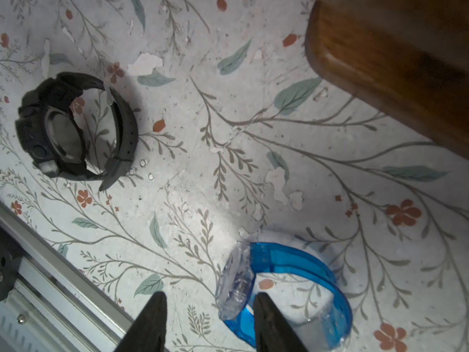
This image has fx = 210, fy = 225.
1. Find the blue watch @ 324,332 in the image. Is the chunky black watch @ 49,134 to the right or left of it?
left
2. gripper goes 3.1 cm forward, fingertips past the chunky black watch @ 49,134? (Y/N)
N
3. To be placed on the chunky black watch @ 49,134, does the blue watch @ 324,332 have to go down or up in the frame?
up
